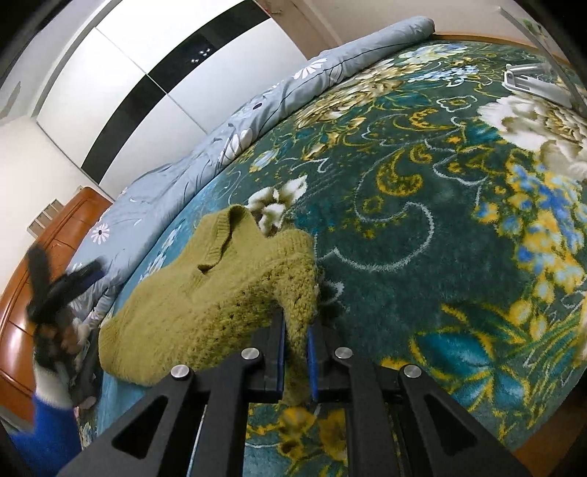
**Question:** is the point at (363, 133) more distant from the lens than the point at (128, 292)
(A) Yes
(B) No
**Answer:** B

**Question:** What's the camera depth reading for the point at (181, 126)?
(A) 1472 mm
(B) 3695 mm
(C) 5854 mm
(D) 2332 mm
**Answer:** A

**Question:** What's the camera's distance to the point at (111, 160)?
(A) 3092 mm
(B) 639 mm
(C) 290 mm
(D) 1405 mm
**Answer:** D

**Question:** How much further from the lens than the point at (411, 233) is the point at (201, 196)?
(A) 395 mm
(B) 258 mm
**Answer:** A

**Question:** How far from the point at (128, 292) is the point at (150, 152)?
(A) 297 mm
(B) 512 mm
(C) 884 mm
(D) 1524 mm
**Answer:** D

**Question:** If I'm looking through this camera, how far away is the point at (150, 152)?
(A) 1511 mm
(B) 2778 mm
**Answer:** A

